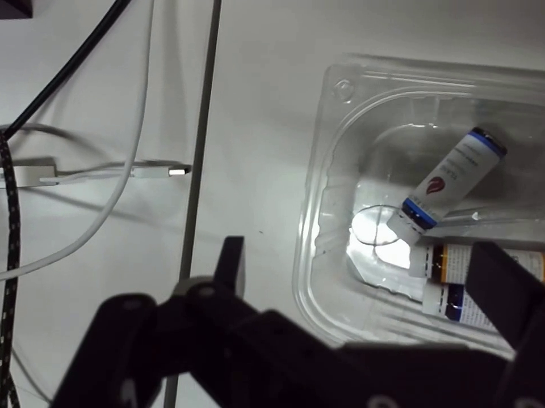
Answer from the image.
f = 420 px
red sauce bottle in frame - False.
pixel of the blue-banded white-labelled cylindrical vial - (452, 184)
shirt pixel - Not in frame.
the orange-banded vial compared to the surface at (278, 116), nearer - The orange-banded vial.
